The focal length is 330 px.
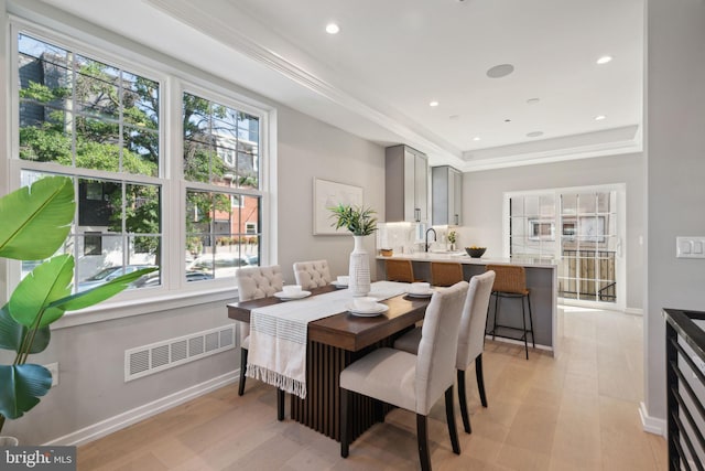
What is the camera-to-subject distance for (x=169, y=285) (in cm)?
272

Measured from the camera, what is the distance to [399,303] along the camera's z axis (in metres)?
2.44

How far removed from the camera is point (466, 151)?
22.0 feet

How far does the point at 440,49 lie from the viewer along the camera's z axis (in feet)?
9.88

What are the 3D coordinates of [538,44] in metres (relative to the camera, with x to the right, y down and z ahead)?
(1.64, -1.68, 2.94)

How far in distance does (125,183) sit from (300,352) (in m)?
1.85

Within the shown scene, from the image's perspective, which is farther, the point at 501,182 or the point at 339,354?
the point at 501,182

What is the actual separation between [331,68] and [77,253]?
2680mm

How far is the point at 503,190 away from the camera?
6.69 meters

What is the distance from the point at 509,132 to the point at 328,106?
11.3ft

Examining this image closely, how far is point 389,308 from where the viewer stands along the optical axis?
7.46 ft

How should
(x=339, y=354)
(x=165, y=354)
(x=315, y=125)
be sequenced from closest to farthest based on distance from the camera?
(x=339, y=354)
(x=165, y=354)
(x=315, y=125)

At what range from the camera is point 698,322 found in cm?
201

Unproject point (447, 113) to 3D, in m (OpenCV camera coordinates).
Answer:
(1.32, -1.69, 4.60)

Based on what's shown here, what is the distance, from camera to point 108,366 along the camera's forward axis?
228cm

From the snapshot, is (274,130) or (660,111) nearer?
(660,111)

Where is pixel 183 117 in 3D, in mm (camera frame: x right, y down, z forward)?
(-1437, -1002, 2824)

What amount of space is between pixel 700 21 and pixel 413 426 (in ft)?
10.4

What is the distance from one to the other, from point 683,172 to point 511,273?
1822 mm

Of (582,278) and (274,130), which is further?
(582,278)

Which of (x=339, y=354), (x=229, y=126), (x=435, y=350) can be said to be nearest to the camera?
(x=435, y=350)

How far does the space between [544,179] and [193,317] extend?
6263 millimetres

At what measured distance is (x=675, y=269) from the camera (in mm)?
2096
